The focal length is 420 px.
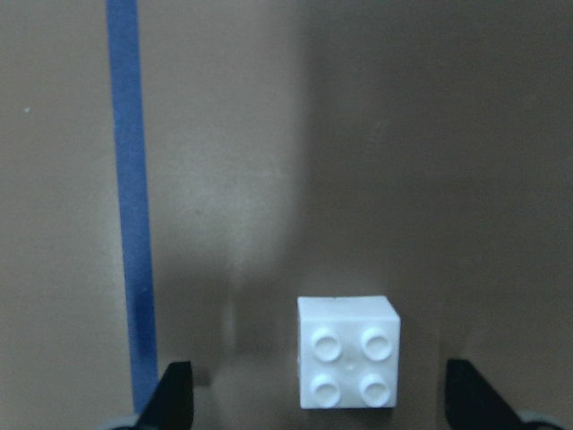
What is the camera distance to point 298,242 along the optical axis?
15.3cm

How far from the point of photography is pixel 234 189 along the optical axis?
149 mm

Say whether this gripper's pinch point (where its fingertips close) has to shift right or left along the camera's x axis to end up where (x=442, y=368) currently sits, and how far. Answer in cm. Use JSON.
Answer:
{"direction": "right", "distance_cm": 4.8}

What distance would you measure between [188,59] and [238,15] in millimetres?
22

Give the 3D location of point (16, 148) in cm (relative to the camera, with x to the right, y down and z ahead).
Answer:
(-9.6, -2.4, 14.5)

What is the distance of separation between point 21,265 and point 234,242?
3.11 inches

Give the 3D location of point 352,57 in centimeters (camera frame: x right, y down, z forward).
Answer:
(2.2, -5.4, 14.2)

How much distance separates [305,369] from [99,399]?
0.279 feet

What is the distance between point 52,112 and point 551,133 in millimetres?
176

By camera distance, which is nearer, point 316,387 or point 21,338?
point 316,387

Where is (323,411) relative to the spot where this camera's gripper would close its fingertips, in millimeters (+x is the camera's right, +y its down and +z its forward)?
(1, 20, 5)

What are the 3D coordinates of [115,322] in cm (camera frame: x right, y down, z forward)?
(-6.5, 4.0, 15.7)

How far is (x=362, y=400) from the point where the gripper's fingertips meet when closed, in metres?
0.02

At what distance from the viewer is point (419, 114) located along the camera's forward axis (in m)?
0.14

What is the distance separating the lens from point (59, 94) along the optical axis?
0.14 m

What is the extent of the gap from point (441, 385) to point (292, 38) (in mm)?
142

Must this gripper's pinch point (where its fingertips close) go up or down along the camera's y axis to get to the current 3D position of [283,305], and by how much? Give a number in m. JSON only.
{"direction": "up", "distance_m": 0.024}

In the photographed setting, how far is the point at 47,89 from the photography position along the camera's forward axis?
0.14 m

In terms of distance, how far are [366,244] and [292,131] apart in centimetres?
4.9

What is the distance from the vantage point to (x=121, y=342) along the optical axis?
158 mm

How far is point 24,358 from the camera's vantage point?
6.24 inches

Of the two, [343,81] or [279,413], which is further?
[279,413]

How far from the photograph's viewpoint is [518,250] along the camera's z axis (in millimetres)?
154

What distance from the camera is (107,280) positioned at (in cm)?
15.4
